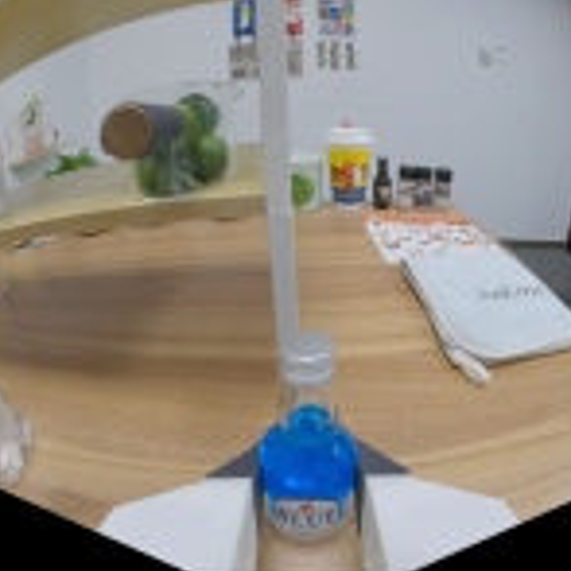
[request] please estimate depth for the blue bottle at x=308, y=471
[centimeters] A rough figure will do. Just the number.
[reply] 10
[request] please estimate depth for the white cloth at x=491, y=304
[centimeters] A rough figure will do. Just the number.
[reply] 30
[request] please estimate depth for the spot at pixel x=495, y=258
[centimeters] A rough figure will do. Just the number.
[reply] 39
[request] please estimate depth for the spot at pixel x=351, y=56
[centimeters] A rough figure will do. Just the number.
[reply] 156
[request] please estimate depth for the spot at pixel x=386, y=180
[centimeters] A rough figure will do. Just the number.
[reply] 58
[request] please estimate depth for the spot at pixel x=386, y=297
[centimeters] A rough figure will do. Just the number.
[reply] 36
